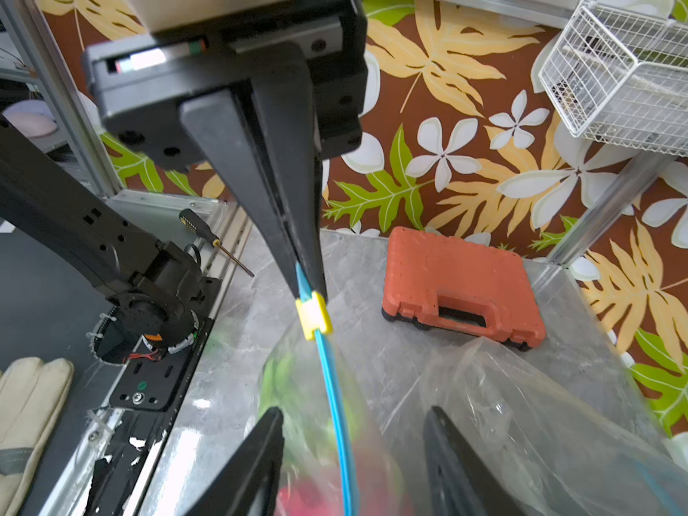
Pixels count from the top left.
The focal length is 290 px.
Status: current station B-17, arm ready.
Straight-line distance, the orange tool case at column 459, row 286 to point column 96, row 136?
About 70.9 cm.
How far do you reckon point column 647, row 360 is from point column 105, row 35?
About 101.4 cm.
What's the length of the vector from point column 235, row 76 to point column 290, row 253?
About 5.9 cm.
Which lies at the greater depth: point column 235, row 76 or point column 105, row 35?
Point column 105, row 35.
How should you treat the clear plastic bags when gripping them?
Grip gently to avoid tearing them
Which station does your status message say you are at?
The status message says I am at station B-17.
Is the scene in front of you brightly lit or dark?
Brightly lit
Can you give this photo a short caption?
Robot arms at a grey worktable
